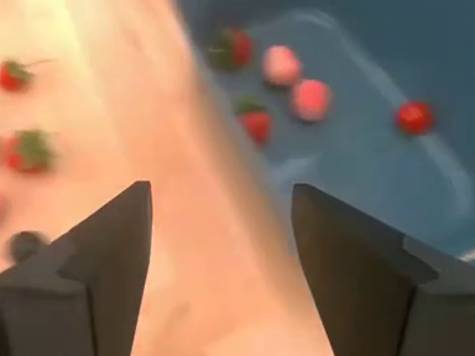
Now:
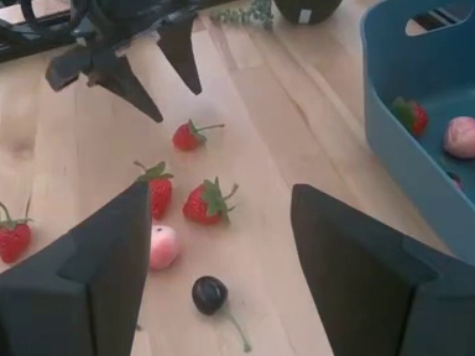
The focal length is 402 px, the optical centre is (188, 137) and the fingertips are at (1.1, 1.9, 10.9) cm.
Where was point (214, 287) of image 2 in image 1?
[30, 241]
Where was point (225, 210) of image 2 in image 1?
[49, 158]
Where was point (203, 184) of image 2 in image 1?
[22, 135]
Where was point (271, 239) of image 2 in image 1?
[97, 179]
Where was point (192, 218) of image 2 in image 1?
[15, 168]
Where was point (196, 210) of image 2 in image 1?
[15, 162]
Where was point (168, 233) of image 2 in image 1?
out of view
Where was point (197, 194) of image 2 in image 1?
[17, 145]
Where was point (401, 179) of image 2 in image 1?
[216, 113]
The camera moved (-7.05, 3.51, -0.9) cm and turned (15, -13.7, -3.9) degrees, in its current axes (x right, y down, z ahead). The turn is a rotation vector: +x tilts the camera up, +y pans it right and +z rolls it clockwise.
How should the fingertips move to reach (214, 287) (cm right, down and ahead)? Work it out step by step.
Same point in image 1: (30, 241)
Lens distortion: small
With the camera's turn undone = (30, 241) rotated by (-15, 13.7, 3.9) degrees = (113, 344)
Shift in x = 113 - 214 = -101 px
Pixels from centre = 113 - 188 = -75 px
Depth = (focal length * move right - pixels from centre * move ahead) / shift = (402 * (-7.05) - (-75) * (-0.9)) / (-101) = (-2834.1 - 67.5) / (-101) = -2901.6 / (-101) = 28.7 cm
Right of the camera = (x - centre x) * depth / focal length = (214 - 188) * 28.7 / 402 = 1.9 cm
Down from the camera = (y - centre y) * depth / focal length = (287 - 137) * 28.7 / 402 = 10.7 cm
Offset = (right, down, depth) - fingertips = (1.9, 10.7, 28.7) - (1.1, 1.9, 10.9) = (0.8, 8.8, 17.8) cm
Between the fingers? no
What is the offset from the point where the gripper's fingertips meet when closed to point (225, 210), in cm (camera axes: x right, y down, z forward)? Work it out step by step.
Same point in image 1: (49, 158)
Lens distortion: small
With the camera's turn undone = (49, 158) rotated by (-15, 13.7, 3.9) degrees = (142, 257)
Shift in x = 142 - 225 = -83 px
Pixels from centre = 142 - 188 = -46 px
Depth = (focal length * move right - pixels from centre * move ahead) / shift = (402 * (-7.05) - (-46) * (-0.9)) / (-83) = (-2834.1 - 41.4) / (-83) = -2875.5 / (-83) = 34.6 cm
Right of the camera = (x - centre x) * depth / focal length = (225 - 188) * 34.6 / 402 = 3.2 cm
Down from the camera = (y - centre y) * depth / focal length = (210 - 137) * 34.6 / 402 = 6.3 cm
Offset = (right, down, depth) - fingertips = (3.2, 6.3, 34.6) - (1.1, 1.9, 10.9) = (2.1, 4.4, 23.7) cm
Between the fingers? no
